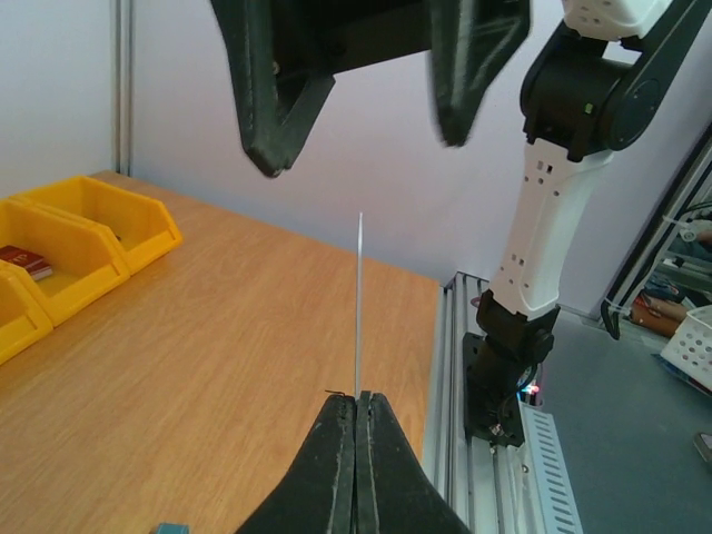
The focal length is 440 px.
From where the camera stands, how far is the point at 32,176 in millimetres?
715

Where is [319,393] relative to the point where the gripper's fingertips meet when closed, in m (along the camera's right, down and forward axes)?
(-0.038, 0.116, 0.407)

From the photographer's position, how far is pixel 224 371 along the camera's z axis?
0.495 meters

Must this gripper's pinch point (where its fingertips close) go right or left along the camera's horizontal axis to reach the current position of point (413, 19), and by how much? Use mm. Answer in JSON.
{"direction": "right", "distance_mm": 21}

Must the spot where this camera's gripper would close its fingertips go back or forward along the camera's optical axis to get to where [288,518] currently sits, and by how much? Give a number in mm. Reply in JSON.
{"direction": "back", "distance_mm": 44}

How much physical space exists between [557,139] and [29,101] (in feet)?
2.457

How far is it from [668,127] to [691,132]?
35 mm

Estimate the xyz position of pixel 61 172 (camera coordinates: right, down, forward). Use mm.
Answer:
(-520, -162, 772)

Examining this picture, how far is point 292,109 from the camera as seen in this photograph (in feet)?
0.471

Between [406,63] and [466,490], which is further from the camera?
[406,63]

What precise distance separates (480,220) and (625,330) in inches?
13.95

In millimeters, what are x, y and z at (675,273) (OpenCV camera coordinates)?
(849, 25, 1133)

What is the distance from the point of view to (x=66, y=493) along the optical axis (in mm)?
343

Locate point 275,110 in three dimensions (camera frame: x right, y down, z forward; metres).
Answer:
(-0.022, -0.044, 0.124)

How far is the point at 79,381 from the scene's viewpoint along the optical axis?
17.15 inches

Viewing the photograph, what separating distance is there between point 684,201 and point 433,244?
41.5cm

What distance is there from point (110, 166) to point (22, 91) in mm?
244

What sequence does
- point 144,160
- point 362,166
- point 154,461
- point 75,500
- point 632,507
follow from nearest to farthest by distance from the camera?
point 75,500 < point 154,461 < point 632,507 < point 362,166 < point 144,160

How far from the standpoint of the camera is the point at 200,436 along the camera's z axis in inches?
16.40

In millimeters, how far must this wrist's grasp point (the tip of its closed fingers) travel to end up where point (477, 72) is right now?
94

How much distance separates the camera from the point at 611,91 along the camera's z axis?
0.327 m

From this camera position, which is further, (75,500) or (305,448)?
(75,500)

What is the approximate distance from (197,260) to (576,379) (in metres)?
0.606

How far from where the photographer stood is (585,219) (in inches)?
30.00

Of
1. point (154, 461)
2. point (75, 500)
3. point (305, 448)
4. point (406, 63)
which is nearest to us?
point (305, 448)

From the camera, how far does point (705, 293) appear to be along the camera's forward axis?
1.076 metres

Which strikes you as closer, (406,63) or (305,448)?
(305,448)
